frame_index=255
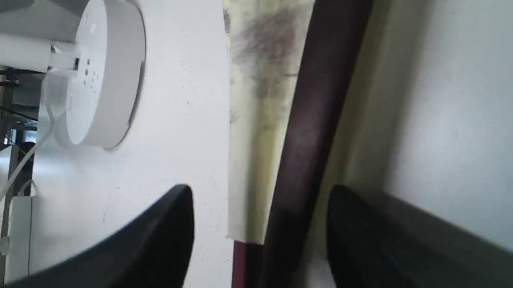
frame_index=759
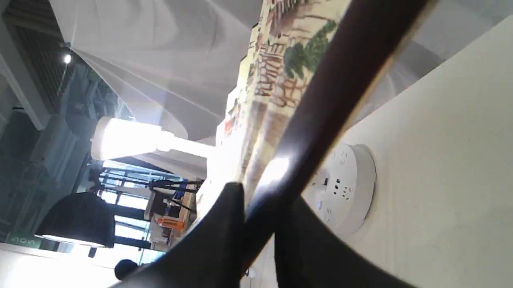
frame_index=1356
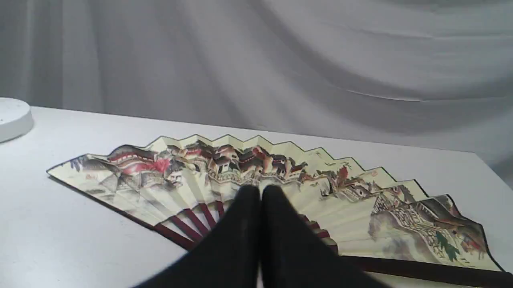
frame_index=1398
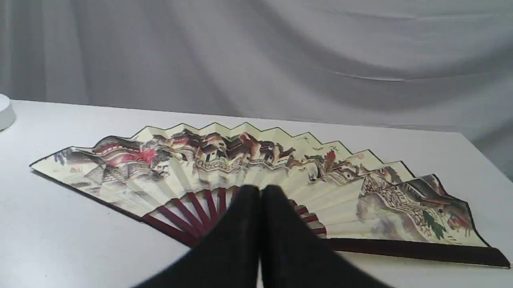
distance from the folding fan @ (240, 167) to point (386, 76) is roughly 107 centimeters
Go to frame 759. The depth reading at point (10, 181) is 479 centimeters.
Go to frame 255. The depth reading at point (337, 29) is 10 centimeters.
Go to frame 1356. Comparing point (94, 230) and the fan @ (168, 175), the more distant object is the fan @ (168, 175).
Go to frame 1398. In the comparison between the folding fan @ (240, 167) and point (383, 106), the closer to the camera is the folding fan @ (240, 167).
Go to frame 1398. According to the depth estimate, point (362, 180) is 50 centimeters from the camera.
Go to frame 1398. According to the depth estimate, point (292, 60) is 140 centimeters from the camera.
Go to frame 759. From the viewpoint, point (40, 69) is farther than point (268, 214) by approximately 440 centimeters.
